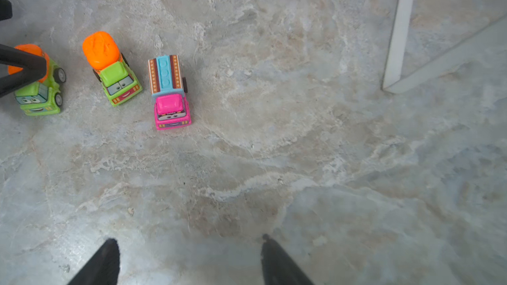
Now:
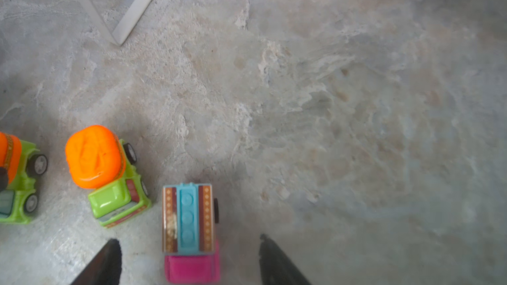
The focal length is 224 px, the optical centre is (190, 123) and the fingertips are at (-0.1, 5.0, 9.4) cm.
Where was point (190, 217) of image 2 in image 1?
[166, 72]
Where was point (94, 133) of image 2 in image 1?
[100, 34]
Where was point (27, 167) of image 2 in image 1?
[54, 74]
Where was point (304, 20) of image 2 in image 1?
out of view
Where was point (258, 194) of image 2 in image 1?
[212, 75]
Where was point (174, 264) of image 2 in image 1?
[159, 100]
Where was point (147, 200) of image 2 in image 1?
[139, 84]
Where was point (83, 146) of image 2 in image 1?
[94, 41]
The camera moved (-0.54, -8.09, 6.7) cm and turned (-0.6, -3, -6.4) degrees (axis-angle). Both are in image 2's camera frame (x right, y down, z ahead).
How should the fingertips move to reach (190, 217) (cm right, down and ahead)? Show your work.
Same point in image 1: (166, 72)
Lens distortion: small
Corrected for the turn = (166, 72) rotated by (0.6, 3, 6.4) degrees = (184, 68)
Shift in y = 68 - 217 = -149 px
Pixels from centre = 68 - 123 = -55 px
Depth = (focal length * move down - pixels from centre * move ahead) / shift = (224 * (-8.09) - (-55) * 6.7) / (-149) = (-1812.16 - (-368.5)) / (-149) = -1443.66 / (-149) = 9.7 cm
Right of the camera ~ 0.0 cm
Down from the camera ~ 3.8 cm
From the fingertips = (right, down, depth) - fingertips = (0.0, 3.8, 9.7) - (-0.1, 5.0, 9.4) = (0.1, -1.2, 0.3) cm
Between the fingers? maybe
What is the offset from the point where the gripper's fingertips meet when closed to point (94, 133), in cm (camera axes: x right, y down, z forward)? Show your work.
Same point in image 1: (100, 34)
Lens distortion: small, but non-square pixels can throw off triangulation
Depth by eye ~ 11.5 cm
Right of the camera = (x - centre x) * depth / focal length = (94 - 190) * 11.5 / 224 = -4.9 cm
Down from the camera = (y - centre y) * depth / focal length = (133 - 123) * 11.5 / 224 = 0.5 cm
From the fingertips = (right, down, depth) - fingertips = (-4.9, 0.5, 11.5) - (-0.1, 5.0, 9.4) = (-4.8, -4.5, 2.1) cm
Between the fingers? no
